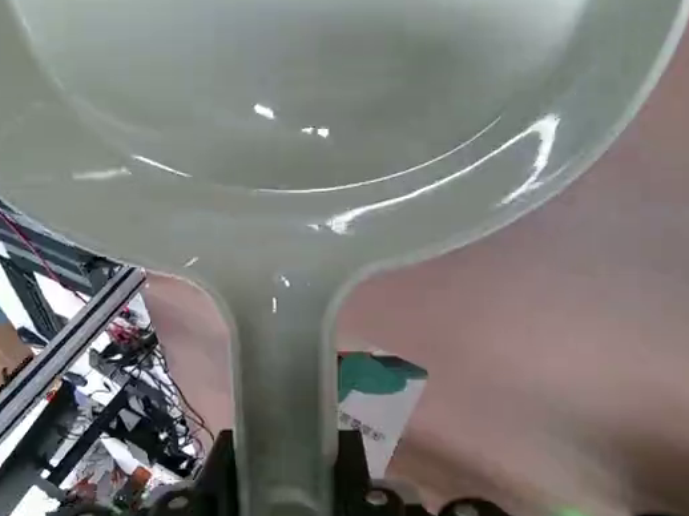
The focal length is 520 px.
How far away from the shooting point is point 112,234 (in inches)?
5.84

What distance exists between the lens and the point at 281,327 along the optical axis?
0.132m

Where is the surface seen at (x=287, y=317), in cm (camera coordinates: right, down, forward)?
(-1.5, 1.5, 13.3)

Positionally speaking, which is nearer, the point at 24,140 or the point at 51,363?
the point at 24,140

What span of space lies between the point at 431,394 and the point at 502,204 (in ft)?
2.169

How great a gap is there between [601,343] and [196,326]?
704mm

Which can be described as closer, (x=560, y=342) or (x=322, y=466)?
(x=322, y=466)

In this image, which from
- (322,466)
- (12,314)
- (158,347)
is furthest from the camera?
(12,314)

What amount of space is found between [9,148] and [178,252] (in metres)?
0.060

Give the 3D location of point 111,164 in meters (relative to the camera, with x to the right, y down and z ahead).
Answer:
(-0.079, -0.032, 0.170)

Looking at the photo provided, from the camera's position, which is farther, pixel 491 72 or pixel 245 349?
pixel 491 72

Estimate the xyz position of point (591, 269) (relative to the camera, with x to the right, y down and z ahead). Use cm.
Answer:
(22.8, 1.1, 48.5)

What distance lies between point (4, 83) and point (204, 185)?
6.8 cm

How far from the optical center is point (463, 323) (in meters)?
0.620

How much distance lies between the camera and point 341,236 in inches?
6.15

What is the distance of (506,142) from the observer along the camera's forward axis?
0.166m

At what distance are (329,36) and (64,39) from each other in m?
0.089

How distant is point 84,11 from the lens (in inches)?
6.67

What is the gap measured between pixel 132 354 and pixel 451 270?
91.5 centimetres

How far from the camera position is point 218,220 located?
0.533 feet

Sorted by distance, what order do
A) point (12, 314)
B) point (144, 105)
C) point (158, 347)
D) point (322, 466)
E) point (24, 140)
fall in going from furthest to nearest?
point (12, 314) → point (158, 347) → point (144, 105) → point (24, 140) → point (322, 466)

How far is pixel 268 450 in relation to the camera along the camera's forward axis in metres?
0.127

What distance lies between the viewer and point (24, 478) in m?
1.240
